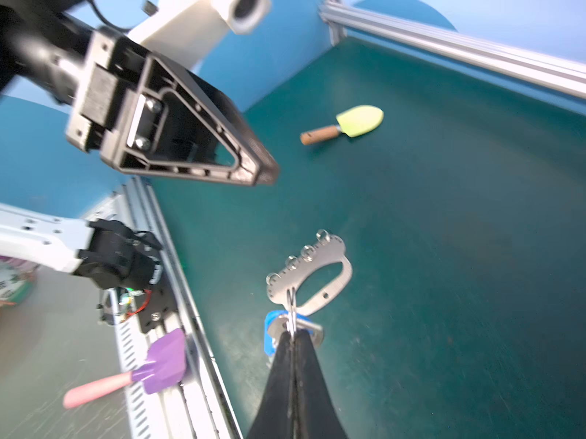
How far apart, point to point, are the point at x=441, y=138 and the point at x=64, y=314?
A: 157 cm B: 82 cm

B

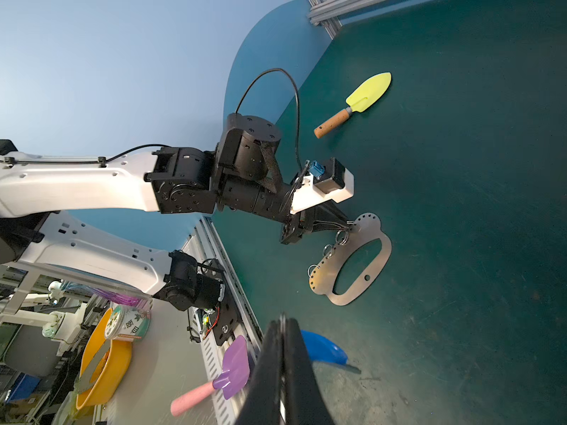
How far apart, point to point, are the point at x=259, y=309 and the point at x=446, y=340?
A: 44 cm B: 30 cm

B

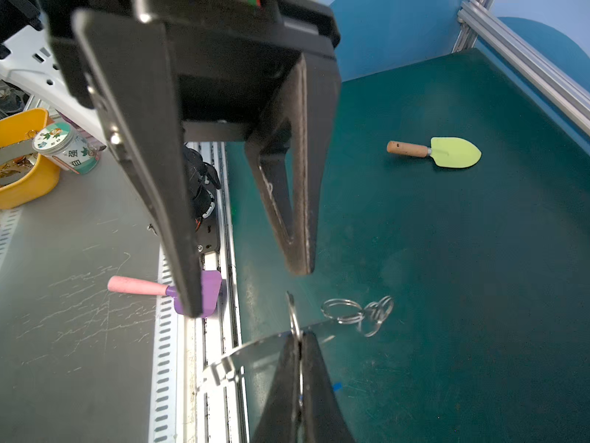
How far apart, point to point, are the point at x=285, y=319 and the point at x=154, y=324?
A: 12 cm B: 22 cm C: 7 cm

B

